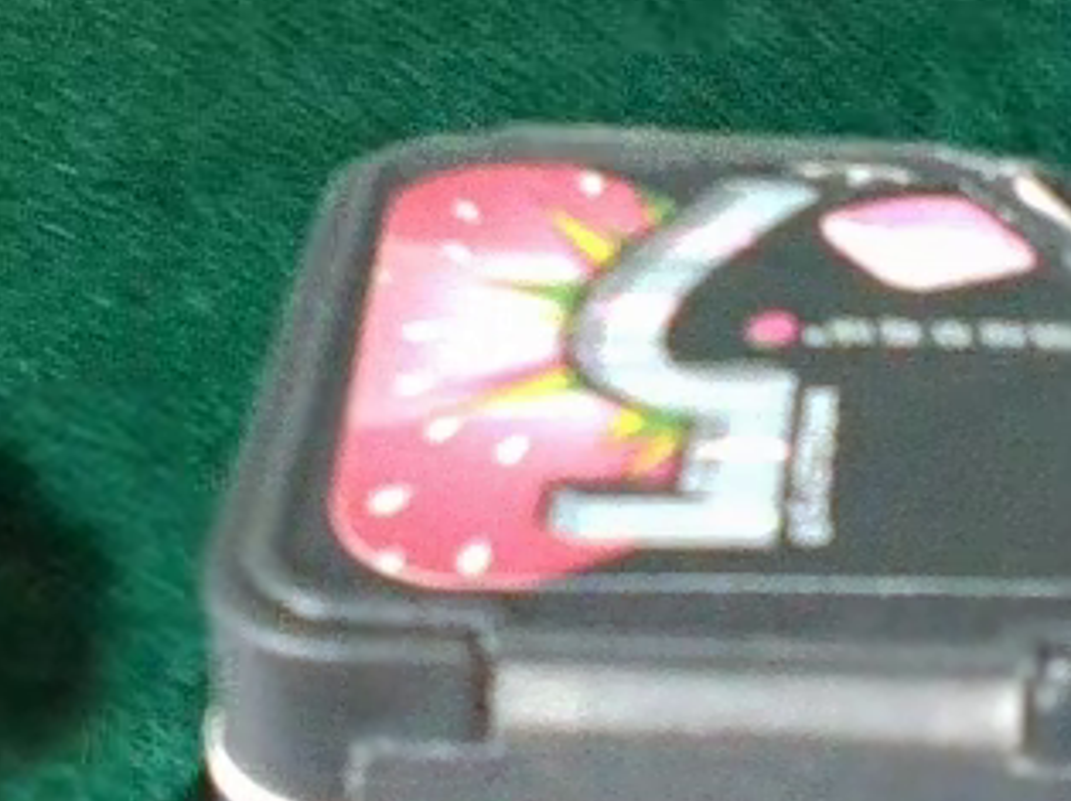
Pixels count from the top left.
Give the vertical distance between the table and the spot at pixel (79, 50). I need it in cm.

0.0 centimeters

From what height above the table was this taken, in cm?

30.9 centimeters

